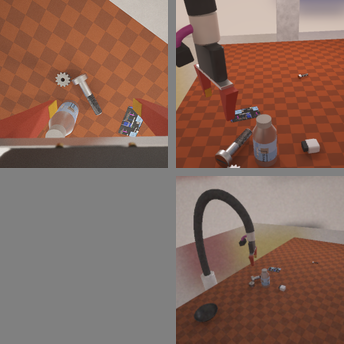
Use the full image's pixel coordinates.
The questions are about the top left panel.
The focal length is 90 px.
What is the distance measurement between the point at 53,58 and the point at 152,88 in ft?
0.862

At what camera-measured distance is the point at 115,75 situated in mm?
230

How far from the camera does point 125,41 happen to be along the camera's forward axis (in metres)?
0.213

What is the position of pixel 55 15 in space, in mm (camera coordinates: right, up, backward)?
(-63, 155, -218)

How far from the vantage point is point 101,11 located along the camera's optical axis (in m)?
0.207

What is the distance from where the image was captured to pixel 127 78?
0.229 metres

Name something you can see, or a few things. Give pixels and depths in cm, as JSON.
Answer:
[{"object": "bolt", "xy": [87, 92], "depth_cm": 21.6}, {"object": "gear", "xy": [62, 80], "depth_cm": 23.3}, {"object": "bottle", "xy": [63, 120], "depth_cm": 17.4}, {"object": "card", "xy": [130, 123], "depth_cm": 25.0}]

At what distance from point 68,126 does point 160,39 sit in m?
0.277

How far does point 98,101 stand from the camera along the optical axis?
0.247 meters

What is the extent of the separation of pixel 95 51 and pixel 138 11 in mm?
1196

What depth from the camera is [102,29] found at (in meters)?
0.213

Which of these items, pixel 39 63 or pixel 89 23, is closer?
pixel 89 23

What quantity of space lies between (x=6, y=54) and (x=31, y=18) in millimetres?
105

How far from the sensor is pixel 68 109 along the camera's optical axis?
0.203 meters

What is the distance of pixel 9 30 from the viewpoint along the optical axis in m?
0.235

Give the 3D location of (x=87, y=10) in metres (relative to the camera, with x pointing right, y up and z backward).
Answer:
(0.010, 0.163, -0.209)
